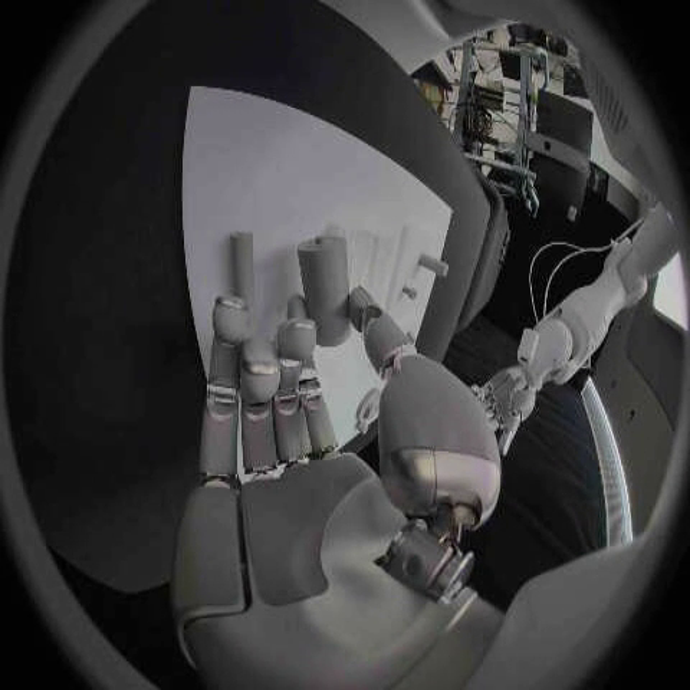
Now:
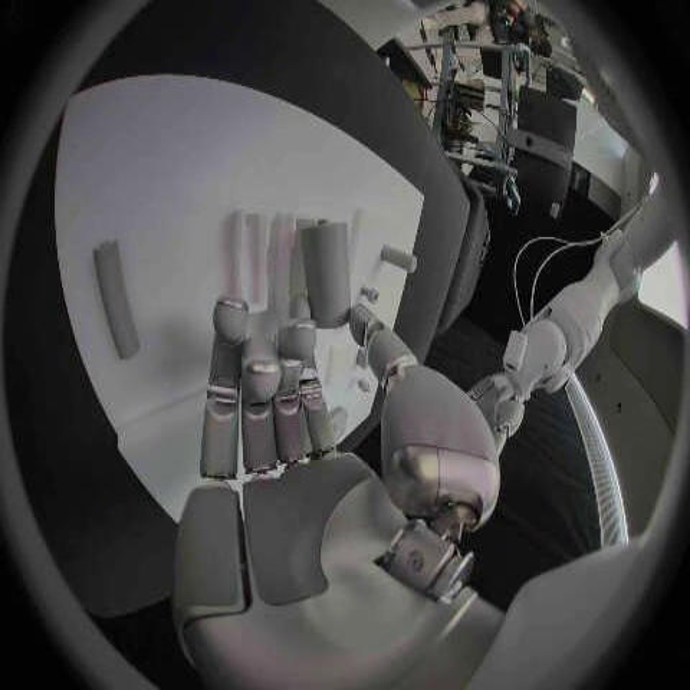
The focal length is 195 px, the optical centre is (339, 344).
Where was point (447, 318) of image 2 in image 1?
[467, 316]
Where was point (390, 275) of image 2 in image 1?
[424, 277]
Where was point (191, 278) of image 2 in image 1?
[292, 273]
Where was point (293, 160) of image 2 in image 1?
[365, 188]
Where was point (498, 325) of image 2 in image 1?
[517, 326]
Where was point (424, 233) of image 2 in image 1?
[450, 240]
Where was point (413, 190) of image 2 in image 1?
[443, 205]
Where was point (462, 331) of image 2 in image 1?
[480, 330]
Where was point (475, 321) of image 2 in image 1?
[494, 320]
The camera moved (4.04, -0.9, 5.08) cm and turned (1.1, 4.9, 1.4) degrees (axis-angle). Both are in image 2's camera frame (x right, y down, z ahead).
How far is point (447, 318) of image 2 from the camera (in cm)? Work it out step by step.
Match in image 1: (467, 316)
Lens distortion: too large to triangulate
Depth by eye ≈ 90.9 cm
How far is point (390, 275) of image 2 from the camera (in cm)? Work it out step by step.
Match in image 1: (424, 277)
Lens distortion: too large to triangulate
Depth by eye ≈ 26.4 cm
